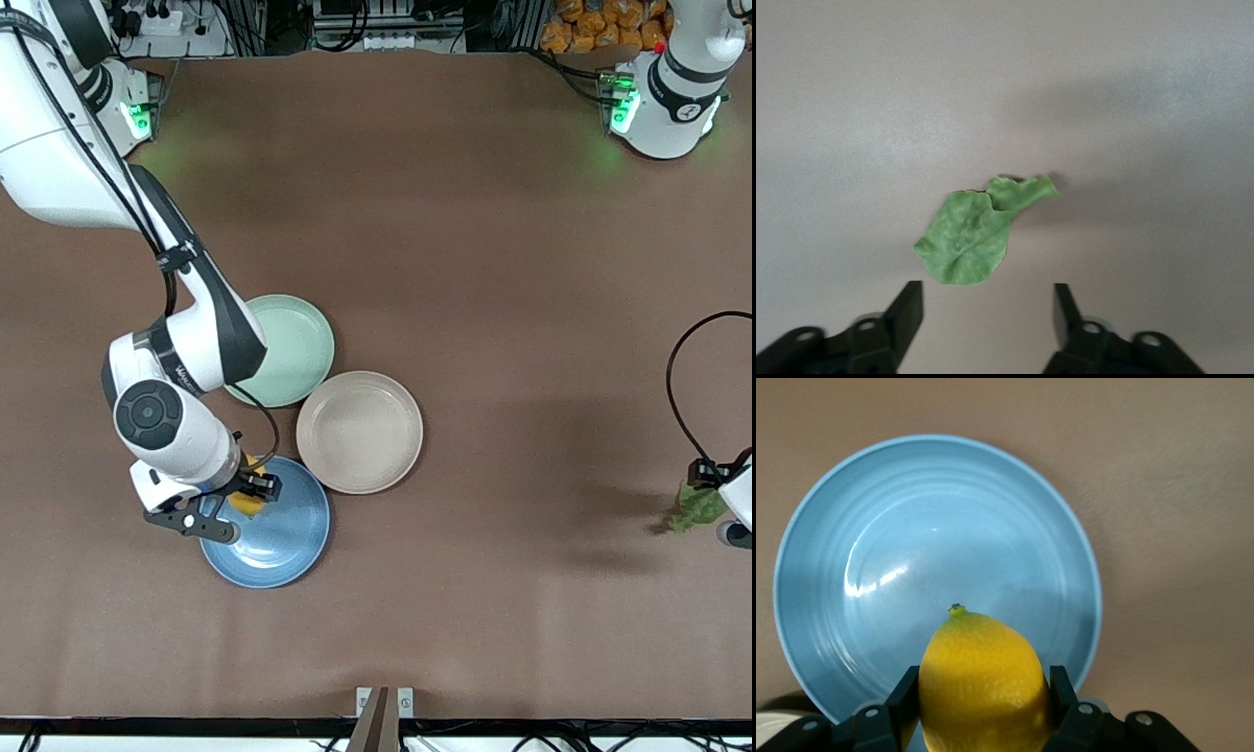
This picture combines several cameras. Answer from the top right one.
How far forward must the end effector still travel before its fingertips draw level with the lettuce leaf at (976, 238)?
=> 11.3cm
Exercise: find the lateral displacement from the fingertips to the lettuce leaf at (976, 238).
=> left: 1.8cm
